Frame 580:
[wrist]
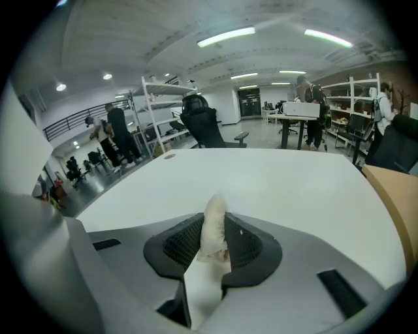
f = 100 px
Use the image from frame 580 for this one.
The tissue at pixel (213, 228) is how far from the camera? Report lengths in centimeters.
10
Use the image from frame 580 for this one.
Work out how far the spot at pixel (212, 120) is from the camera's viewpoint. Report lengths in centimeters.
77
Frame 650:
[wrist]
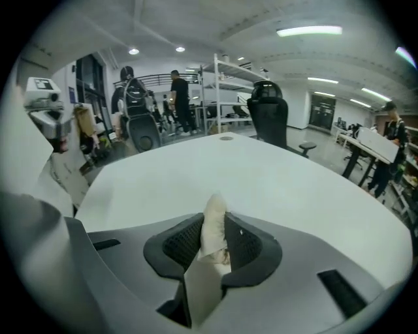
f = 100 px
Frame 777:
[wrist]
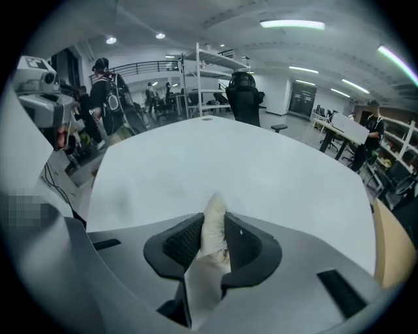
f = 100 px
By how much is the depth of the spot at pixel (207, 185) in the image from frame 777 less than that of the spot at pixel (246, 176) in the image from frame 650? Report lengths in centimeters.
3
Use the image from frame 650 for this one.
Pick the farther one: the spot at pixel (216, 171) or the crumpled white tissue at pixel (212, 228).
spot at pixel (216, 171)
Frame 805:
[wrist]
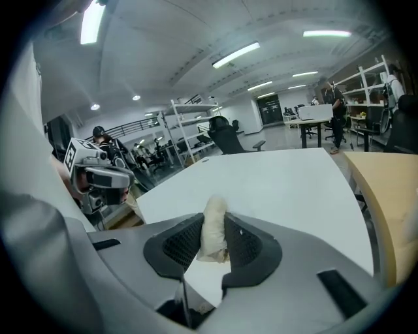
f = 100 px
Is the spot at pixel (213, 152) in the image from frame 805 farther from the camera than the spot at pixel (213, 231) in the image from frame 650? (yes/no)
Yes
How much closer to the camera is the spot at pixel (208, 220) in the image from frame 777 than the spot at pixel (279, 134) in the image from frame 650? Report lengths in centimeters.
58
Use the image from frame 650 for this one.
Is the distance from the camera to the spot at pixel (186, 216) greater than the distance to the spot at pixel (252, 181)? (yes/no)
No
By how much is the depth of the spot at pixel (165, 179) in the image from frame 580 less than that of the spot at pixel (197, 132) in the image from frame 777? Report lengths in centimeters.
8
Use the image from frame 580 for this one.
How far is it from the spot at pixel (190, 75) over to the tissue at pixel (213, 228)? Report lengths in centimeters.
515
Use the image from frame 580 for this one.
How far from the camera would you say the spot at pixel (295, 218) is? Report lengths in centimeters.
11
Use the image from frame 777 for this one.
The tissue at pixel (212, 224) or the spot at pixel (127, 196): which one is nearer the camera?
tissue at pixel (212, 224)
